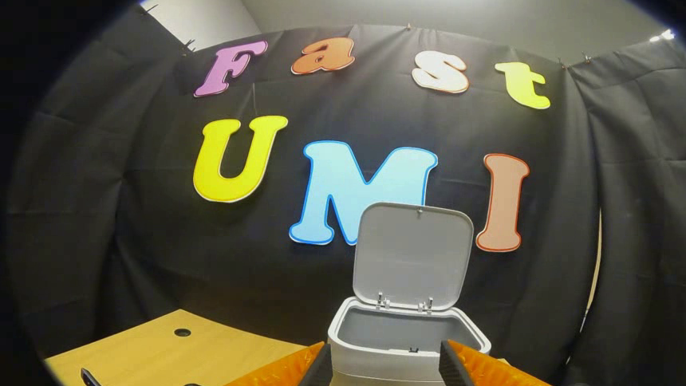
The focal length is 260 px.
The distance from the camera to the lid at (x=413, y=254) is 40 centimeters.
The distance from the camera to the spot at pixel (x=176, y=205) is 71 centimeters.
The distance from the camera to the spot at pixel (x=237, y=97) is 77 centimeters.
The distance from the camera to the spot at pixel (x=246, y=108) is 76 centimeters.
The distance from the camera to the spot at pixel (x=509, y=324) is 54 centimeters.
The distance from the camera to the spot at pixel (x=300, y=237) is 62 centimeters.
